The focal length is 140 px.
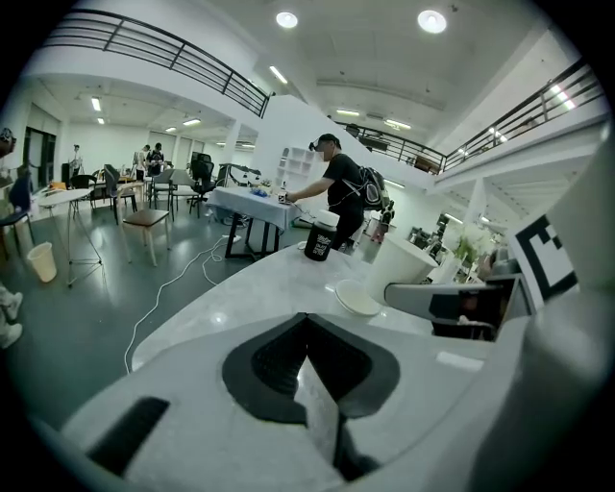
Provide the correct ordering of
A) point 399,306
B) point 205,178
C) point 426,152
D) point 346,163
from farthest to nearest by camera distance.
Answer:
point 426,152 → point 205,178 → point 346,163 → point 399,306

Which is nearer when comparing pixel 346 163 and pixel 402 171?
pixel 346 163

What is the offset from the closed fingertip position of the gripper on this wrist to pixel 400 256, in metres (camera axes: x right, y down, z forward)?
(0.087, -0.039, 0.025)

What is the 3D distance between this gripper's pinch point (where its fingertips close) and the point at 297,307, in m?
0.17

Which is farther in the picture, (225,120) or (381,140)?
(381,140)

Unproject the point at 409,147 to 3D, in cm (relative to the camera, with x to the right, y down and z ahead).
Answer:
(335.7, -312.9, 370.6)

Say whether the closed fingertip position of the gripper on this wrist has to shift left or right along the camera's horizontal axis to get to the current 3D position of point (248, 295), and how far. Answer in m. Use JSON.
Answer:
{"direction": "left", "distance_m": 0.118}

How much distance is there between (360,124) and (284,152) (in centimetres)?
323.8

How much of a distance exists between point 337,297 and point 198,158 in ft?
11.65

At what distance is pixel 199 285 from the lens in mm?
1049

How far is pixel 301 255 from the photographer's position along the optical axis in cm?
47.7

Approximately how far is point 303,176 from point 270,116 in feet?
7.49

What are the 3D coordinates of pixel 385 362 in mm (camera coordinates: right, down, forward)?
(33, 52, 47)

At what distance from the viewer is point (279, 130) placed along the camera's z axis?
11.329 ft

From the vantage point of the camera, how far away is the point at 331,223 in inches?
17.18

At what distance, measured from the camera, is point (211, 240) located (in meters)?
1.75

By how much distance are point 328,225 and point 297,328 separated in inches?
14.62

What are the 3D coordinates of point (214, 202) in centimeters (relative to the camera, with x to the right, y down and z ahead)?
(-81.6, -35.1, 112.7)

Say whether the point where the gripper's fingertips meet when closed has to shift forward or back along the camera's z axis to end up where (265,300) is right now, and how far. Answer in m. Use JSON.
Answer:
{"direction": "forward", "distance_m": 0.145}

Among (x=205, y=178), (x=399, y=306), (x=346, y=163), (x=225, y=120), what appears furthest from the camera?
(x=225, y=120)

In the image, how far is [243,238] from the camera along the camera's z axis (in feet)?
6.73

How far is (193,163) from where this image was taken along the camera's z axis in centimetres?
229.6

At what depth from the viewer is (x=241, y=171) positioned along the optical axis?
10.247 feet

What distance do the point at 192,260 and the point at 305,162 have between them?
3.29m

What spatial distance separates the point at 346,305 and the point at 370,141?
5.73m

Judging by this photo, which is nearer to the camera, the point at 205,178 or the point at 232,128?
the point at 205,178

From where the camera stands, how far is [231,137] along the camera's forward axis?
320.4 cm
